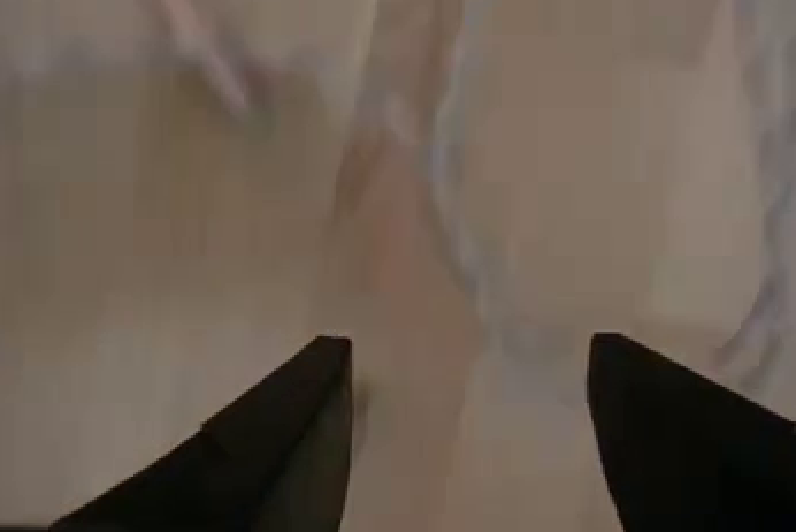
Q1. The USB @ <774, 67> within 30 cm of the fingers' ends?
A1. Yes.

